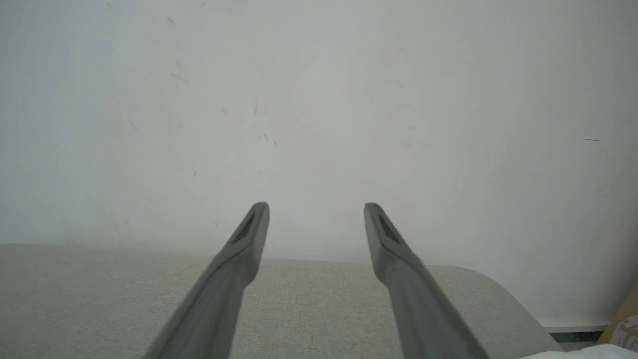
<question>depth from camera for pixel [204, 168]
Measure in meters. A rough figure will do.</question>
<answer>0.53</answer>
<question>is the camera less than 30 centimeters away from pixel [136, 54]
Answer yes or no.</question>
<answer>no</answer>
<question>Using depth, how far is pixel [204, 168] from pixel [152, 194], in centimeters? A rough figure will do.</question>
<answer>15</answer>
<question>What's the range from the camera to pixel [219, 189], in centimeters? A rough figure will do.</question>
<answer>55</answer>
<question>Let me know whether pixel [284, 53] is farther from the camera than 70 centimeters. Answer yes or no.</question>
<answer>no</answer>
